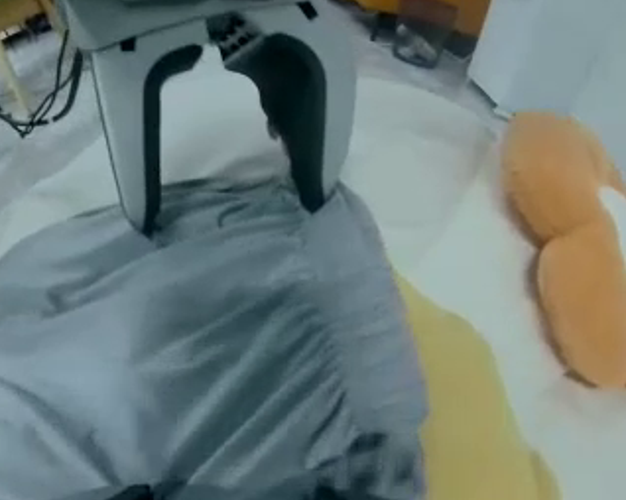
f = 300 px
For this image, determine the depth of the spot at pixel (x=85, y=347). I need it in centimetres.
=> About 9.4 centimetres
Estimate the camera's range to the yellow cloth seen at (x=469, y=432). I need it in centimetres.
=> About 13.3 centimetres
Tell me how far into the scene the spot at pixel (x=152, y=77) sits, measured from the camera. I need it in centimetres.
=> About 11.3 centimetres
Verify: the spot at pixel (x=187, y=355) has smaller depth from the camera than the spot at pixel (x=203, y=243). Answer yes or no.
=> Yes
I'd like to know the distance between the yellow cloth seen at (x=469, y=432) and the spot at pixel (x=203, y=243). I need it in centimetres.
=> About 16.2 centimetres
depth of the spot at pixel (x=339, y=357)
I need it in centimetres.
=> About 11.0 centimetres
